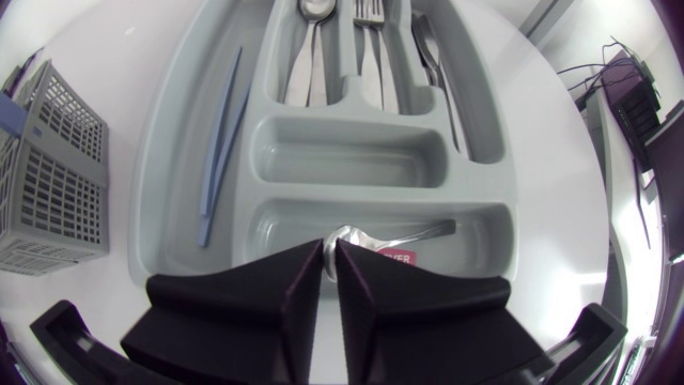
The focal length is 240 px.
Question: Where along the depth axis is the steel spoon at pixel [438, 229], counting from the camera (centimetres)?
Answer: The depth is 17.5 centimetres.

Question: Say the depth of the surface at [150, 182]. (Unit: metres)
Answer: It's about 0.135 metres away.

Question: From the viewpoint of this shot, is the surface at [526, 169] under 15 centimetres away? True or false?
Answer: False.

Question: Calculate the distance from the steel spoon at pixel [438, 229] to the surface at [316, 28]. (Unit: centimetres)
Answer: It comes to 23.1 centimetres.

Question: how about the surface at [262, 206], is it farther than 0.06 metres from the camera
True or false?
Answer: True.

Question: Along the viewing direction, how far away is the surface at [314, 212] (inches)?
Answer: Depth: 6.0 inches.

